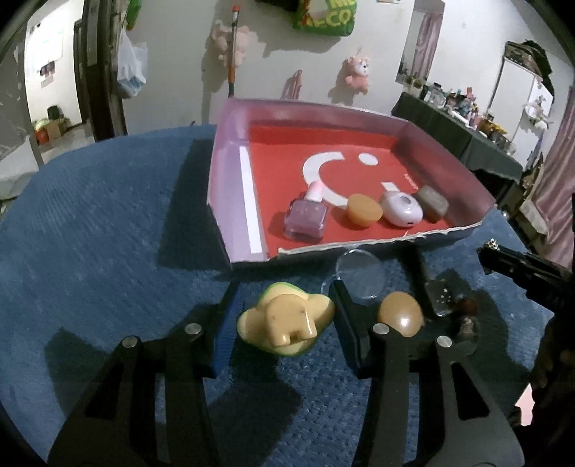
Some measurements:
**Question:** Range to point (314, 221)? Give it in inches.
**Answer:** 7.0in

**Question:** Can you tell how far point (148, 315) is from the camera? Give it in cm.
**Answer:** 12.7cm

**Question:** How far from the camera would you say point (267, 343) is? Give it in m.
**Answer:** 0.092m

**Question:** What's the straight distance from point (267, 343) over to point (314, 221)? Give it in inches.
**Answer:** 4.3in

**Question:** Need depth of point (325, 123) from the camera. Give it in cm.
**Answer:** 30.7cm

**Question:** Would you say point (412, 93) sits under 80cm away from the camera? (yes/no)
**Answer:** no

